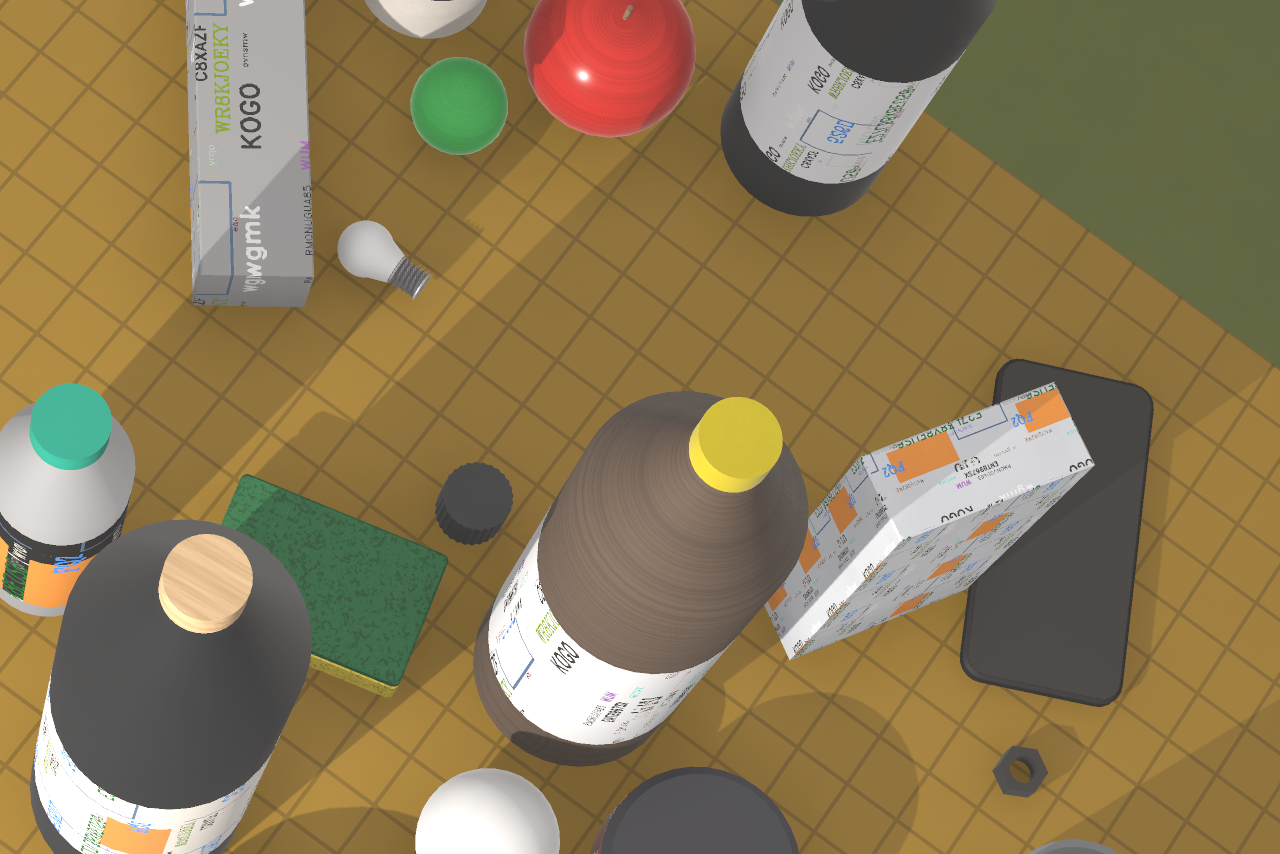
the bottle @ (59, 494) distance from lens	1.39 metres
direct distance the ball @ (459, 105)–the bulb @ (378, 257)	0.08 metres
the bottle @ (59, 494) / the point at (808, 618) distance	0.33 metres
